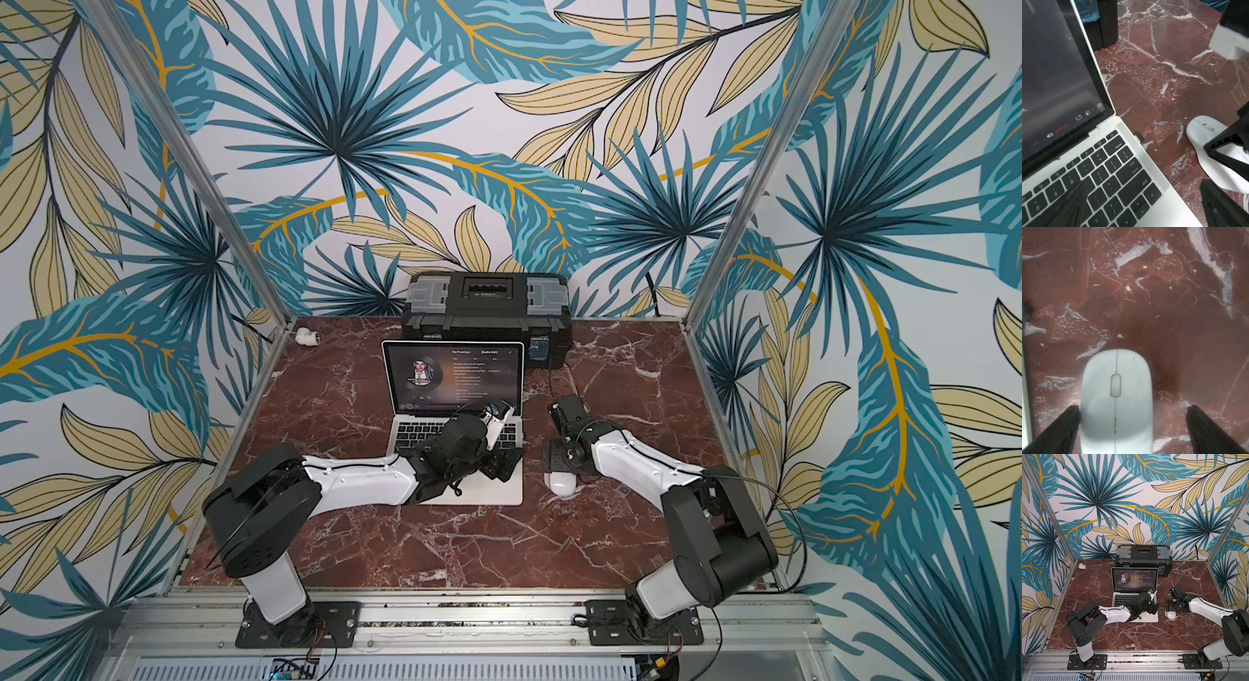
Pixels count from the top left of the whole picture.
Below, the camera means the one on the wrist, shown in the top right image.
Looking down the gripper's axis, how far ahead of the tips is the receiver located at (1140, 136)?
Around 0.091 m

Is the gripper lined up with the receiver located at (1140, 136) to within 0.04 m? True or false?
True

